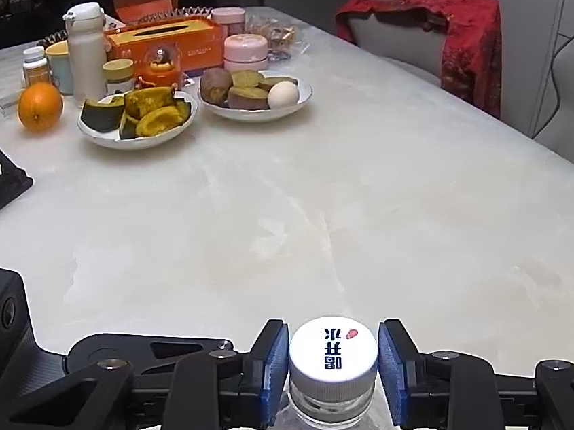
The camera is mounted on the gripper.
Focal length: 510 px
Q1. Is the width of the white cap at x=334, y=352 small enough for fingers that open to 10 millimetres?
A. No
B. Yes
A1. A

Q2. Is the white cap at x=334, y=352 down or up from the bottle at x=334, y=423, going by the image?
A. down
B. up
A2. B

